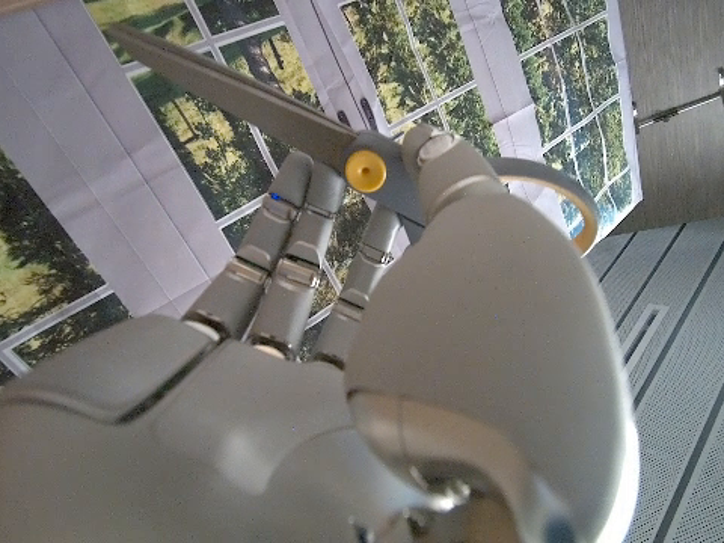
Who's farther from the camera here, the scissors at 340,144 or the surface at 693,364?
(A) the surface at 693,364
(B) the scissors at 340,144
A
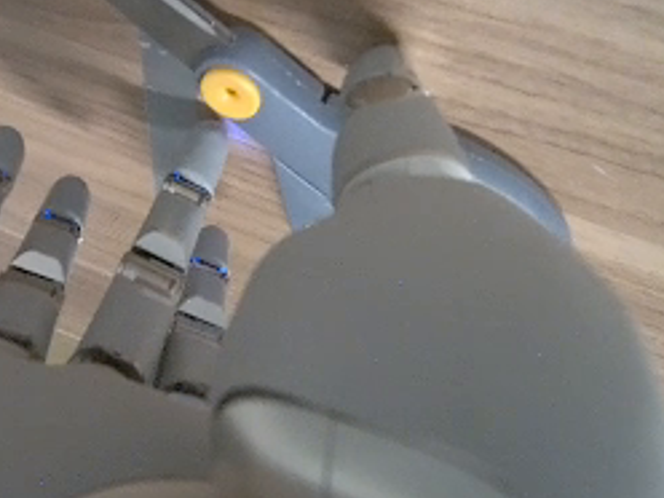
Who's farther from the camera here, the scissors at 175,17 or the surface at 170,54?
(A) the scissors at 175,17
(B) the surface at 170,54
B
